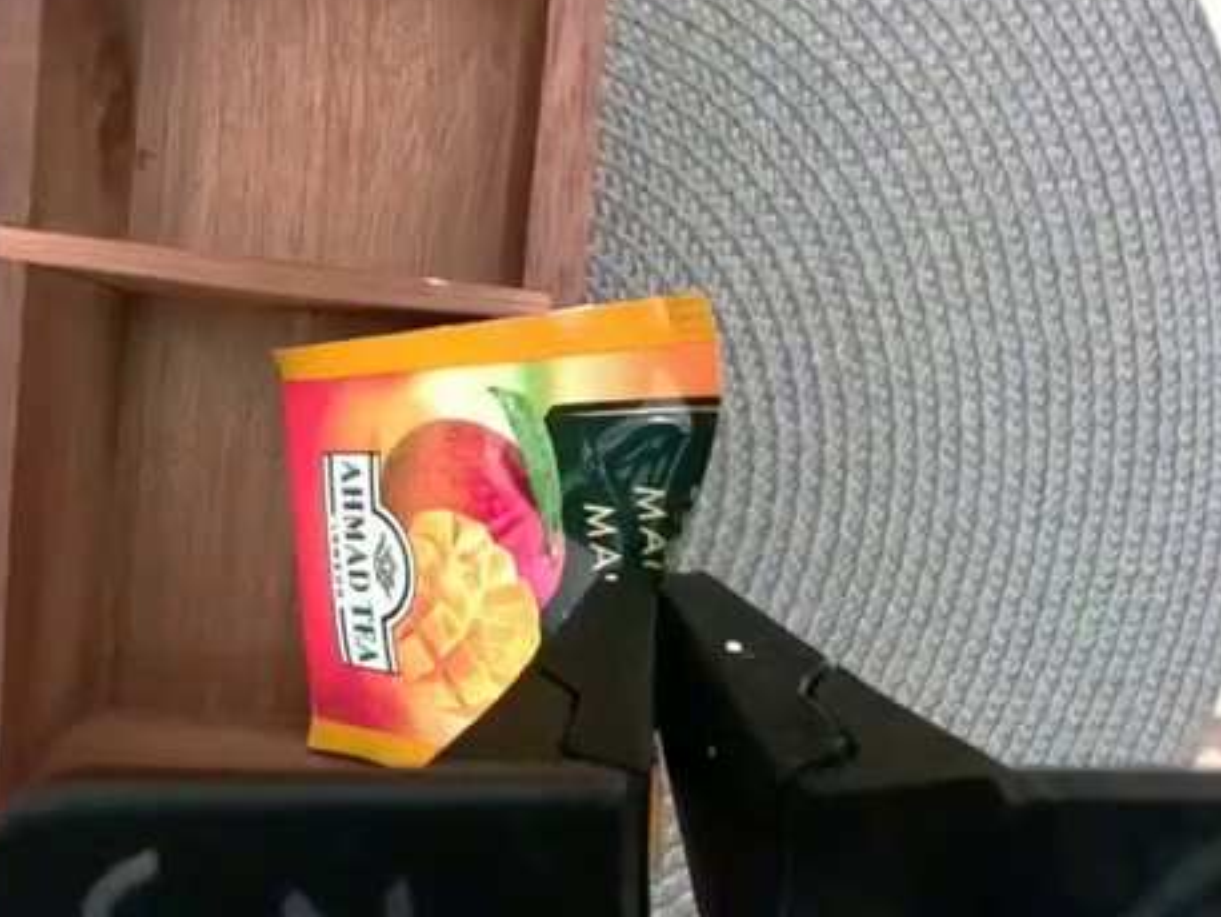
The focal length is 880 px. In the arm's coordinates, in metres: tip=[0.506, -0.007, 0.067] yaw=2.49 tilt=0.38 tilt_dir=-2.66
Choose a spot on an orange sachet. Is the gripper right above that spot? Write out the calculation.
Orange sachet: pixel (489, 577)
Where the gripper would land: (567, 529)
Offset right in the picture ~ -0.021 m
Offset up in the picture ~ 0.001 m
Picture right, in the arm's axes = (cos(yaw), sin(yaw)) = (cos(2.49), sin(2.49)) = (-0.795, 0.606)
Picture up, in the arm's axes = (-sin(yaw), cos(yaw)) = (-0.606, -0.795)
Move = offset right * picture right + offset up * picture up = -0.021 * (-0.795, 0.606) + 0.001 * (-0.606, -0.795) = (0.016, -0.014) m
Target = tip + move = (0.506, -0.007) + (0.016, -0.014) = (0.522, -0.021) m
Length of the move = sqrt(0.016**2 + (-0.014)**2) = 0.021 m
Lined up (within 0.02 m)? 0.021 >= 0.02, so no
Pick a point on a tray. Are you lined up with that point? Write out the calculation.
Tray: pixel (33, 491)
Where the gripper would land: (567, 529)
Offset right in the picture ~ -0.083 m
Offset up in the picture ~ 0.011 m
Picture right, in the arm's axes = (cos(yaw), sin(yaw)) = (cos(2.49), sin(2.49)) = (-0.795, 0.606)
Picture up, in the arm's axes = (-sin(yaw), cos(yaw)) = (-0.606, -0.795)
Move = offset right * picture right + offset up * picture up = -0.083 * (-0.795, 0.606) + 0.011 * (-0.606, -0.795) = (0.059, -0.059) m
Target = tip + move = (0.506, -0.007) + (0.059, -0.059) = (0.565, -0.066) m
Length of the move = sqrt(0.059**2 + (-0.059)**2) = 0.083 m
Lined up (within 0.02 m)? 0.083 >= 0.02, so no
